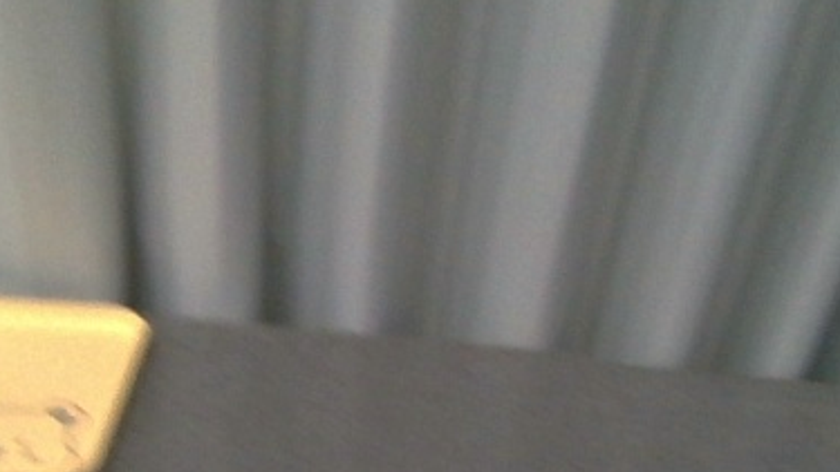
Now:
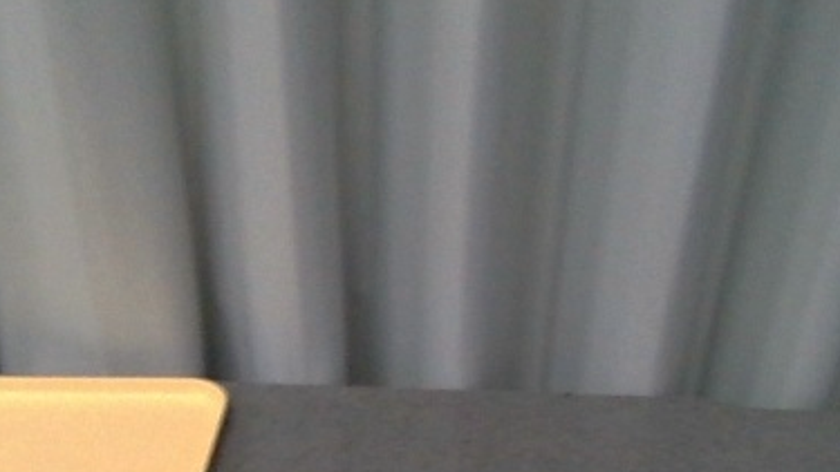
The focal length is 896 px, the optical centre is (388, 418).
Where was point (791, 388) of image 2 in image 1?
[658, 348]
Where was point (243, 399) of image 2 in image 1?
[162, 328]
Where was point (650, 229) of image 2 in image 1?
[539, 196]
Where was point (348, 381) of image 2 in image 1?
[262, 317]
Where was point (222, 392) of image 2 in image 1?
[143, 321]
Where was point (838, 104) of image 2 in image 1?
[704, 97]
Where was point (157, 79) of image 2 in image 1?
[97, 21]
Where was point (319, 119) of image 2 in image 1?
[247, 72]
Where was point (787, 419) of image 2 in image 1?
[650, 374]
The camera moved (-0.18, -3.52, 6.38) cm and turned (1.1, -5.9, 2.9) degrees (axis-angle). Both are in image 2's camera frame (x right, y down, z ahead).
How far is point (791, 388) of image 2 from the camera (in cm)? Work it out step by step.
In image 1: (658, 348)
Lens distortion: small
With the camera's turn undone = (658, 348) rotated by (-1.1, 5.9, -2.9) degrees = (758, 347)
Parallax in y = 347 - 388 = -41 px
Pixels from centre = 347 - 418 = -71 px
Depth = (focal length * move down - pixels from centre * move ahead) / parallax = (896 * (-3.52) - (-71) * 6.38) / (-41) = (-3153.92 - (-452.98)) / (-41) = -2700.94 / (-41) = 65.9 cm
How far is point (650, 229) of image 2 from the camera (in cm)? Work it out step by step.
In image 1: (539, 196)
Lens distortion: small
With the camera's turn undone = (539, 196) rotated by (-1.1, 5.9, -2.9) degrees = (624, 200)
Parallax in y = 200 - 229 = -29 px
Pixels from centre = 200 - 418 = -218 px
Depth = (focal length * move down - pixels from centre * move ahead) / parallax = (896 * (-3.52) - (-218) * 6.38) / (-29) = (-3153.92 - (-1390.84)) / (-29) = -1763.08 / (-29) = 60.8 cm
